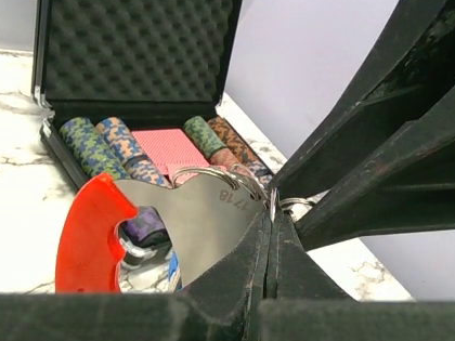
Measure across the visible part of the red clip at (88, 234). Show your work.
Real size ≈ 2.2 cm
Edge pixels: (63, 228), (118, 241)
Size in pixels = √((118 - 63)² + (241 - 228)²) = 57 px
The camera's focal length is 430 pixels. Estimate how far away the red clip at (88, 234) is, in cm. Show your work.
Depth = focal length · real size / size in pixels = 430 · 2.2 / 57 = 16.6 cm
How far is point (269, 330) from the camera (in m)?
0.03
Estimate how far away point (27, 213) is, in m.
0.42
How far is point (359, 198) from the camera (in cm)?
14.5
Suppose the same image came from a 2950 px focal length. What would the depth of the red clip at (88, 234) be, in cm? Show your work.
Depth = focal length · real size / size in pixels = 2950 · 2.2 / 57 = 113.9 cm
